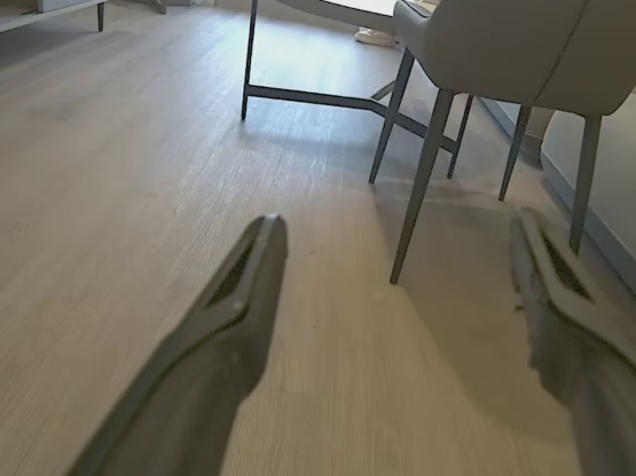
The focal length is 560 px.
Distance of point column 353, row 104 from the lens?
About 1.844 m from the camera.
Camera-wise, point column 251, row 425 or point column 151, row 283, which is closer?
Point column 251, row 425 is closer to the camera.
how far away is point column 8, row 220 from the camera in this shot
About 1.253 m from the camera.
Need depth of point column 142, row 16 from the camera.
I'd estimate 3.114 m.
